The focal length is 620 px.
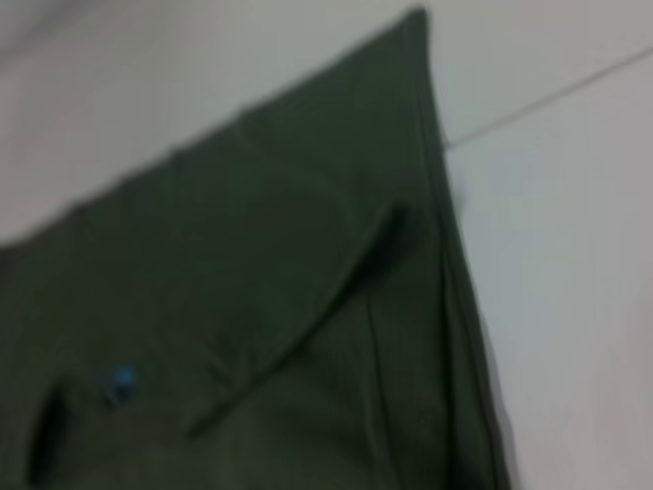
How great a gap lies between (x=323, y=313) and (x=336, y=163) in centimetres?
11.6

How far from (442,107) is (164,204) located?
0.869 ft

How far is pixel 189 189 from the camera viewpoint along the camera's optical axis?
528 mm

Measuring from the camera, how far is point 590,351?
271 millimetres

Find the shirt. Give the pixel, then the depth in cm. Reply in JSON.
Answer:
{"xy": [256, 307], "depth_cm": 40.7}

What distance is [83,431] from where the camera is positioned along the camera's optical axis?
45.2cm

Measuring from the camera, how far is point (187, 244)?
49.0cm

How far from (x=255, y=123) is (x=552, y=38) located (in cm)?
24.5

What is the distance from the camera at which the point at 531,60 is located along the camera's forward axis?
36.9 centimetres

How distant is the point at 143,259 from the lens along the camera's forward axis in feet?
1.696

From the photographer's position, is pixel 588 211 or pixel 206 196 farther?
pixel 206 196

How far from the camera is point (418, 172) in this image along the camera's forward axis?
0.377m

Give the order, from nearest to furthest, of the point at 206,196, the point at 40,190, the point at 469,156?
the point at 469,156
the point at 206,196
the point at 40,190

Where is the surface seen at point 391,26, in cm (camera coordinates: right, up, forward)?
(4.4, 16.6, 46.8)

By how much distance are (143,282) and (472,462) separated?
0.317 metres

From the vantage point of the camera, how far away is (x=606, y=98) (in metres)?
0.326

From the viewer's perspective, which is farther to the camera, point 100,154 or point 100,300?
point 100,154

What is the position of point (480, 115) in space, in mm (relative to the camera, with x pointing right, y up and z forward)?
(89, 79, 372)
